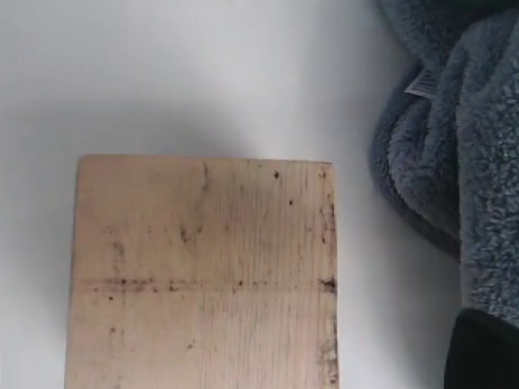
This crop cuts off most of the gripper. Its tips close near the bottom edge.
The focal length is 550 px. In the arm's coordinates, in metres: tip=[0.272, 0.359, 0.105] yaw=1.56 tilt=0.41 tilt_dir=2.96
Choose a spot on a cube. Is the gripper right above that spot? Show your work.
Cube: pixel (202, 297)
Spot straight below the gripper: (209, 346)
Offset right in the picture ≈ -0.002 m
Offset up in the picture ≈ 0.013 m
Picture right, in the arm's axes = (cos(yaw), sin(yaw)) = (cos(1.56), sin(1.56)) = (0.011, 1.000)
Picture up, in the arm's axes = (-sin(yaw), cos(yaw)) = (-1.000, 0.011)
Move = offset right × picture right + offset up × picture up = -0.002 × (0.011, 1.000) + 0.013 × (-1.000, 0.011) = (-0.013, -0.002) m
Goal = tip + move = (0.272, 0.359) + (-0.013, -0.002) = (0.259, 0.357) m
Distance to move = √((-0.013)² + (-0.002)²) = 0.013 m
Lined up (within 0.02 m)? 0.013 < 0.02, so yes
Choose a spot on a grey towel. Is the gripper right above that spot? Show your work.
Grey towel: pixel (499, 175)
Spot straight below the gripper: (209, 346)
Offset right in the picture ≈ 0.089 m
Offset up in the picture ≈ 0.051 m
Picture right, in the arm's axes = (cos(yaw), sin(yaw)) = (cos(1.56), sin(1.56)) = (0.011, 1.000)
Picture up, in the arm's axes = (-sin(yaw), cos(yaw)) = (-1.000, 0.011)
Move = offset right × picture right + offset up × picture up = 0.089 × (0.011, 1.000) + 0.051 × (-1.000, 0.011) = (-0.050, 0.090) m
Goal = tip + move = (0.272, 0.359) + (-0.050, 0.090) = (0.222, 0.449) m
Distance to move = √((-0.050)² + 0.090²) = 0.103 m
Lined up (within 0.02 m)? 0.103 ≥ 0.02, so no
